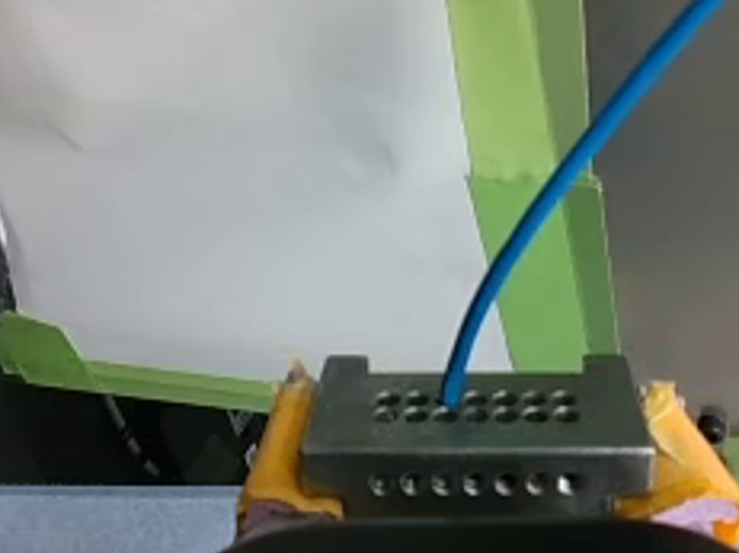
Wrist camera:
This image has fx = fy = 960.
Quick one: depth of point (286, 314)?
approx. 40.7 cm
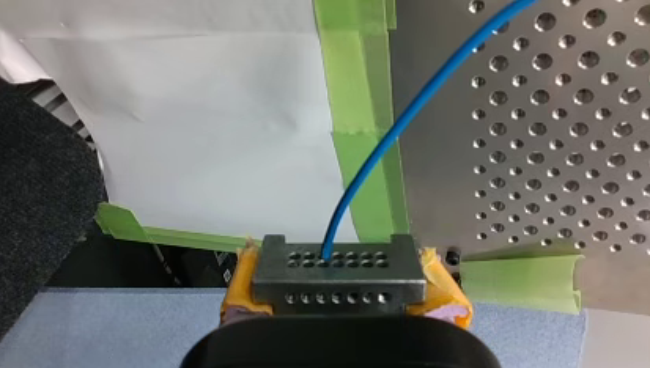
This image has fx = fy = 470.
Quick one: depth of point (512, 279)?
approx. 33.0 cm
